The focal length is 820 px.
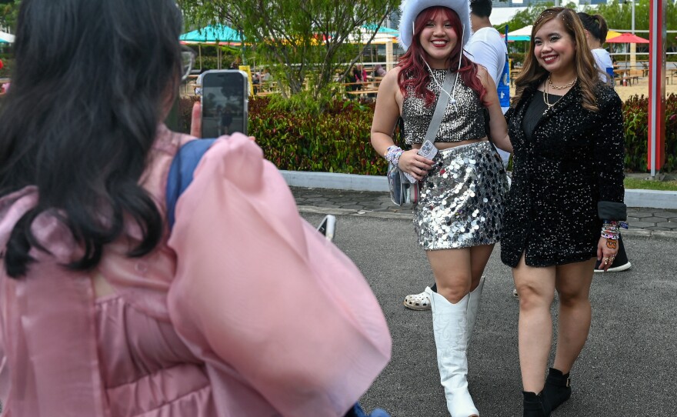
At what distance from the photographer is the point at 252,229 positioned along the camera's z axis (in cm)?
125

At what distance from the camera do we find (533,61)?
3.53 metres

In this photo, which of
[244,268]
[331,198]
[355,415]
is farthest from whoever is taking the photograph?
[331,198]

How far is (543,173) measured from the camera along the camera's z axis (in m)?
3.38

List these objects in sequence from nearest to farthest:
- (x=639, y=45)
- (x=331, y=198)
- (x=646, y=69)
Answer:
(x=331, y=198), (x=646, y=69), (x=639, y=45)

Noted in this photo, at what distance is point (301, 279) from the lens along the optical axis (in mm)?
1274

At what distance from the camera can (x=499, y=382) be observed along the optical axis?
4035 millimetres

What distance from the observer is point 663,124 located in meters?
8.42

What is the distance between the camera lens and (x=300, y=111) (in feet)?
35.9

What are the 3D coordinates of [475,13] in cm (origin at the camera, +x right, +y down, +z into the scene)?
(90, -129, 539)

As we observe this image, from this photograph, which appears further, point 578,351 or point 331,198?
point 331,198

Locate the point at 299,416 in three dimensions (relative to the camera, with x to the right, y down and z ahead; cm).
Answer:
(-7, 35, 136)

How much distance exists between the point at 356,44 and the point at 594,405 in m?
8.58

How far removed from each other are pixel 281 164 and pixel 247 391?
8.68 metres

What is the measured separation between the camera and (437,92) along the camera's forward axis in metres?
3.71

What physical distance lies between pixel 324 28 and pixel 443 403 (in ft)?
26.1

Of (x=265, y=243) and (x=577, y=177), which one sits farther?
(x=577, y=177)

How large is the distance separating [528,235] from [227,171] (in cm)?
238

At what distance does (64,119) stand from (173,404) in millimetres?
504

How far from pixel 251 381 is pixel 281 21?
10.1 metres

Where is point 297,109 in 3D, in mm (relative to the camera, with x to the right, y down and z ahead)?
(-563, -1353, 11156)

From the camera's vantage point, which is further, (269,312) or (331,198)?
(331,198)

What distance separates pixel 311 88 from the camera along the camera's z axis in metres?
11.2
